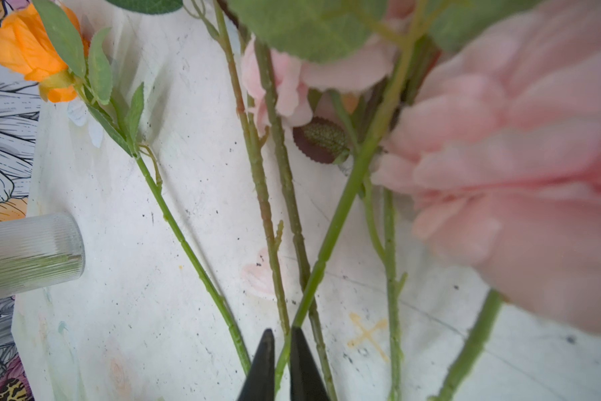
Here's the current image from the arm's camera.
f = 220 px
Query: Which side edge of the image is the stem at (462, 365) not nearer to than the orange flower at (19, 45), left or right? Return JSON.
Result: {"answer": "left"}
Query: After releasing the orange flower at (19, 45), which way in the camera image should the wrist move to get to the stem at (462, 365), left or right? Return JSON.
Result: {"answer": "right"}
Query: Suppose a sound pulse were emitted from the camera. Which would it hit sooner, the orange flower at (19, 45) or the stem at (462, 365)? Return JSON.
Result: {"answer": "the stem"}
Query: Suppose a sound pulse were emitted from the camera. Which would it hit later, the stem at (462, 365) or the orange flower at (19, 45)? Return JSON.
Result: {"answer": "the orange flower"}
